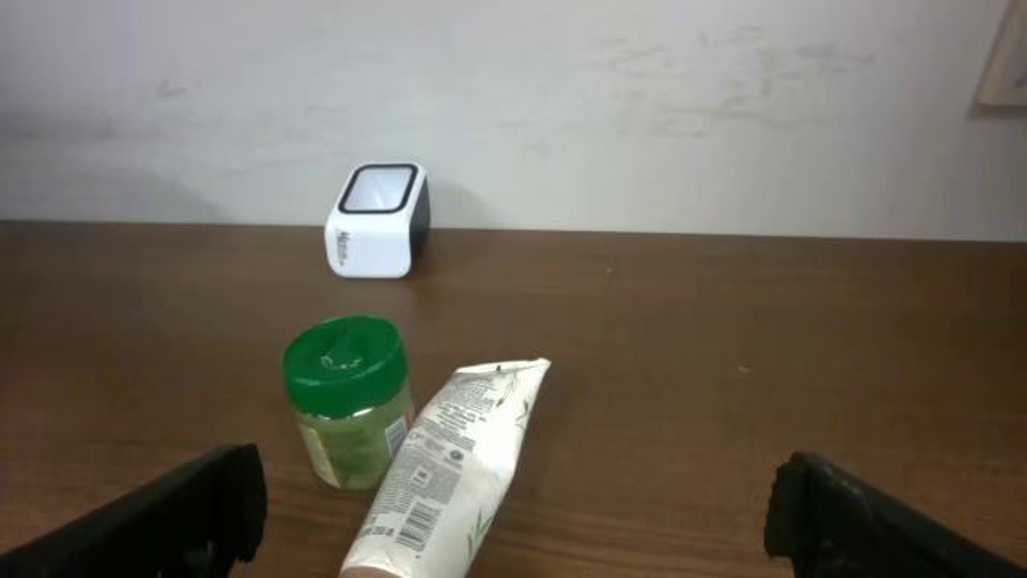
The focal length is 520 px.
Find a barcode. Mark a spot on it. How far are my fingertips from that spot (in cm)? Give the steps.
Where the fingertips would meet: at (507, 478), depth ≈ 9.5 cm
Barcode: at (422, 519), depth ≈ 23.8 cm
Forward = object depth − fingertip depth = 23.8 − 9.5 = 14.3 cm
Right of the fingertips ≈ -3.9 cm
Down from the fingertips ≈ 7.1 cm
Straight-line distance = √(forward² + right² + down²) = √(14.3² + (-3.9)² + 7.1²) = 16.4 cm
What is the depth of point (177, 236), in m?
0.683
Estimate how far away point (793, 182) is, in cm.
55.8
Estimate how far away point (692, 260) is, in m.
0.548
